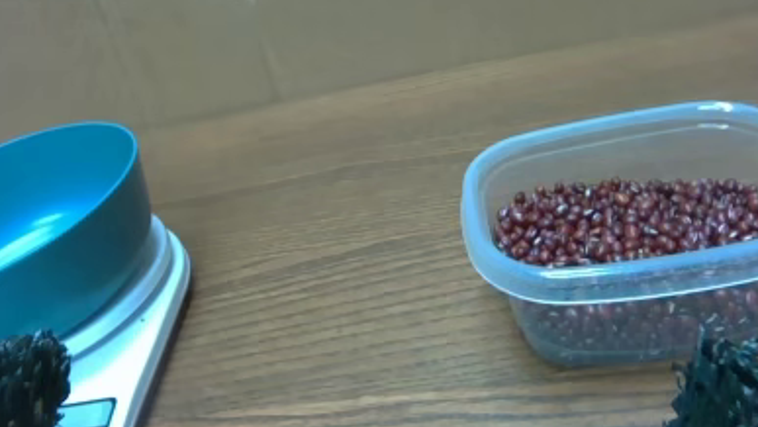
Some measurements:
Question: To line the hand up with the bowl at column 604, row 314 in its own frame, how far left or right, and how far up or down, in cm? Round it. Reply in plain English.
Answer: It's 9 centimetres to the right and 10 centimetres down in the gripper's frame.

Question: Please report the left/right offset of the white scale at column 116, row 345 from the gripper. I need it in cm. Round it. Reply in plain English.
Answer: I'd say 14 centimetres to the left.

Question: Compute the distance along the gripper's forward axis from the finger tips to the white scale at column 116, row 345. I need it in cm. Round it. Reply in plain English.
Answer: 19 centimetres from the fingertips.

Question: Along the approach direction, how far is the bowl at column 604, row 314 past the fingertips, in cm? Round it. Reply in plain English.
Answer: It's 14 centimetres.

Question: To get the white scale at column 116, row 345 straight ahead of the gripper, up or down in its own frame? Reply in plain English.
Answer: Move the gripper down.

